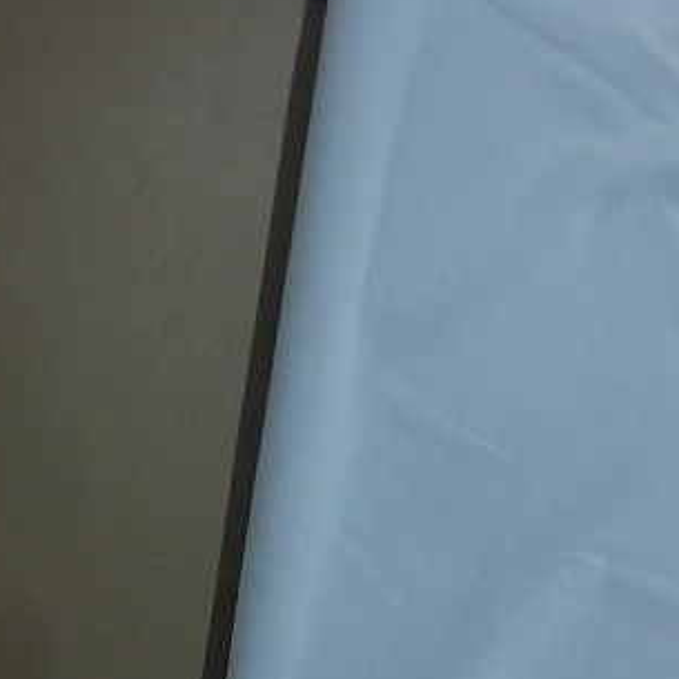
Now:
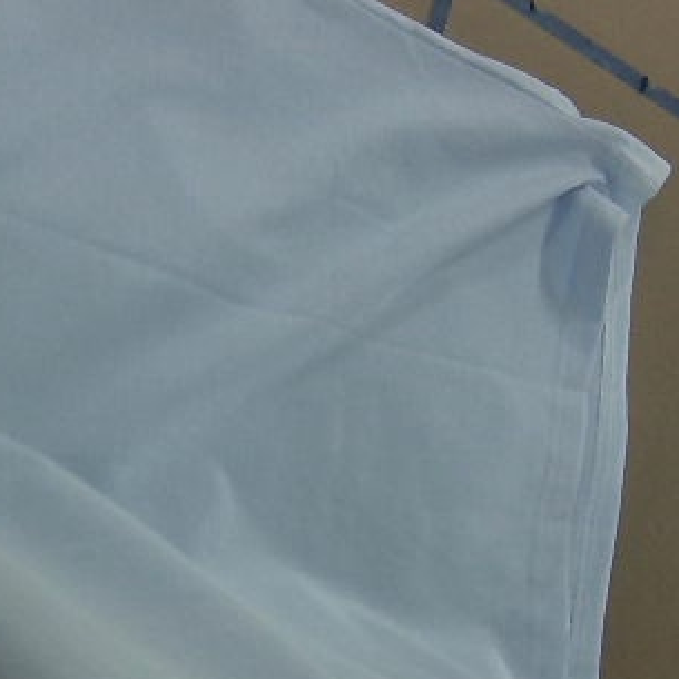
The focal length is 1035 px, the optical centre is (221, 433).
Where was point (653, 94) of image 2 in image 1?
out of view
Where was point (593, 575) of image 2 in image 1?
out of view
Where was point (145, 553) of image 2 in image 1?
out of view
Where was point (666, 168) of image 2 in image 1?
out of view
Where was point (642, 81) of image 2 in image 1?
out of view
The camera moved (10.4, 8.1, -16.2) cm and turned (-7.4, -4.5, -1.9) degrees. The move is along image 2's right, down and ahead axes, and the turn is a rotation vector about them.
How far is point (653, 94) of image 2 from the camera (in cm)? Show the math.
Match in image 1: out of view, so can't triangulate
Estimated depth ≈ 53.8 cm
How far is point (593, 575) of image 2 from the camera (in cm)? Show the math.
Match in image 1: out of view, so can't triangulate
Estimated depth ≈ 50.9 cm
